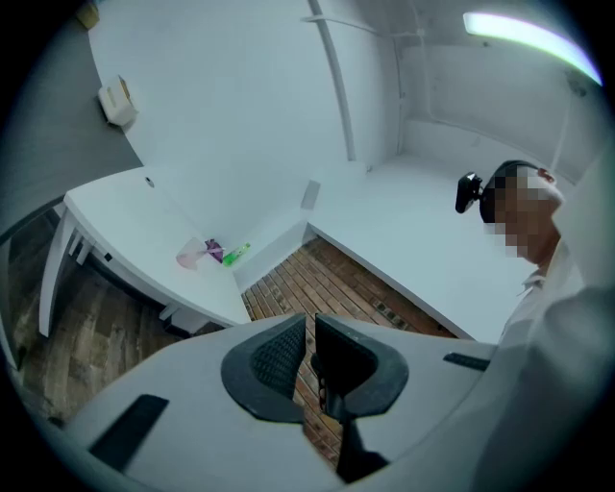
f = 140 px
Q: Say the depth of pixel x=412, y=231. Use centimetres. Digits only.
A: 77.8
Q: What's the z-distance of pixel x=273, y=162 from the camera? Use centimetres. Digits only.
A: 85.2
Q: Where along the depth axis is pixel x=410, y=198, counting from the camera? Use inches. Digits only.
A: 37.7
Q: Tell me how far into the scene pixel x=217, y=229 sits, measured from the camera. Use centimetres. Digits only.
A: 83.7
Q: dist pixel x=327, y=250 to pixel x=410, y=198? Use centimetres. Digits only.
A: 77.0
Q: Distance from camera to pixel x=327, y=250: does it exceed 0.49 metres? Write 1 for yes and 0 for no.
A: 1
